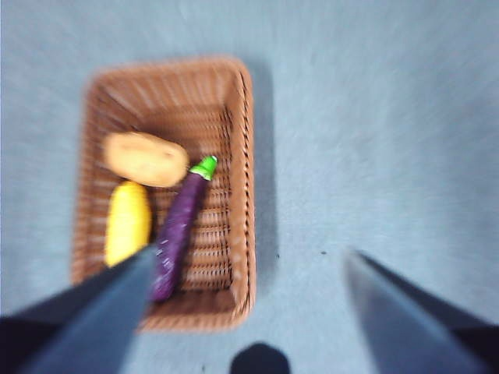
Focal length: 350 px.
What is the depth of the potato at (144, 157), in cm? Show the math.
Real span ≈ 5.4 cm
Opposite edges: (136, 182), (152, 135)
Span in the image = √((152 - 136)² + (182 - 135)²) = 50 px
Distance from the camera = focal length × real span / span in the image = 350 × 5.4 / 50 = 37.8 cm
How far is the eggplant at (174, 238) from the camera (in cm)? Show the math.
Real span ≈ 15.5 cm
Opposite edges: (154, 301), (198, 163)
Span in the image = √((198 - 154)² + (301 - 163)²) = 145 px
Distance from the camera = focal length × real span / span in the image = 350 × 15.5 / 145 = 37.4 cm
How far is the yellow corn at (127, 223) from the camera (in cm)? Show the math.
Real span ≈ 4.4 cm
Opposite edges: (108, 222), (149, 226)
Span in the image = √((149 - 108)² + (226 - 222)²) = 41 px
Distance from the camera = focal length × real span / span in the image = 350 × 4.4 / 41 = 37.6 cm
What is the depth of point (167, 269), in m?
0.364
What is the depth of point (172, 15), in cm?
48.2
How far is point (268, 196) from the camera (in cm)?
42.2
